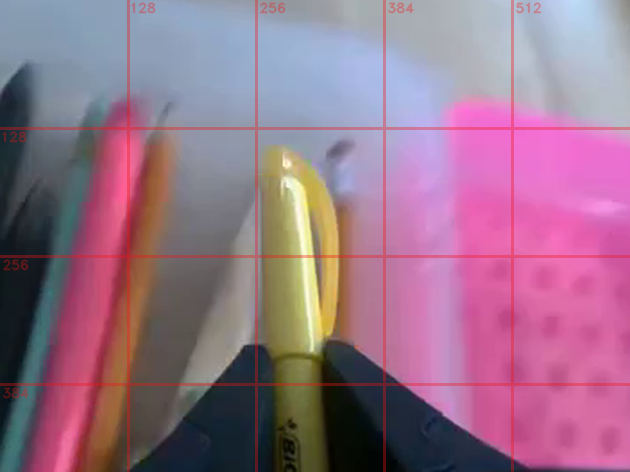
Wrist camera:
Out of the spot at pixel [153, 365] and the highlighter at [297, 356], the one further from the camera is the spot at pixel [153, 365].
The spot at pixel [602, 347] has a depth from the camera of 8.0 inches.
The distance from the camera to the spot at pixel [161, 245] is 6.0 inches.
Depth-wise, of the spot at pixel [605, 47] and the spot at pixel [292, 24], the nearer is the spot at pixel [292, 24].
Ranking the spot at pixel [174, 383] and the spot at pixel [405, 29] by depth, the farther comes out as the spot at pixel [405, 29].
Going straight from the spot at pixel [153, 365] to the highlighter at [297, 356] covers 2.2 inches.
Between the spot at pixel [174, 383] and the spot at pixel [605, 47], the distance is 9.7 inches.
